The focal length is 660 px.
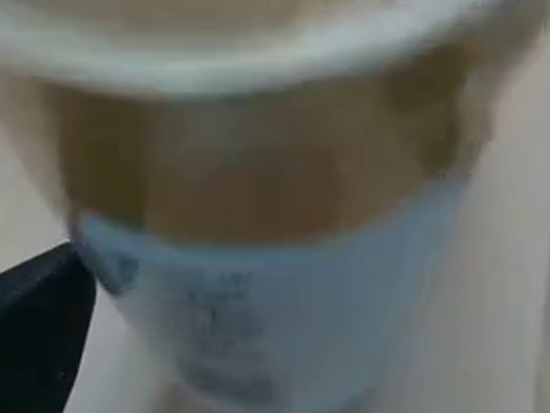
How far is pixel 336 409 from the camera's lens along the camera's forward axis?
135 mm

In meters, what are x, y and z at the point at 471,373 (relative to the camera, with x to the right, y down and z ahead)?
(0.041, 0.035, 0.141)

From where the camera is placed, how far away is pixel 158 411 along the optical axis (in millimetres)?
140

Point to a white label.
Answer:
(252, 317)

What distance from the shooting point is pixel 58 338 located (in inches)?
3.70

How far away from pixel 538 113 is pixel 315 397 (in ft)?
0.326

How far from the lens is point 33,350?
0.287ft

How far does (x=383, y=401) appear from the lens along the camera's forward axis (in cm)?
13.9

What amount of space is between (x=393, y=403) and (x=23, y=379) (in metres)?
0.080

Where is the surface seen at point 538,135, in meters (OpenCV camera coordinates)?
(0.069, -0.018, 0.170)

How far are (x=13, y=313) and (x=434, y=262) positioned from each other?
3.92 inches

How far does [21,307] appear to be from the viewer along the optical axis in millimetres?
83

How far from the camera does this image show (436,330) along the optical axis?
0.479ft

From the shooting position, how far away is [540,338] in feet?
0.473
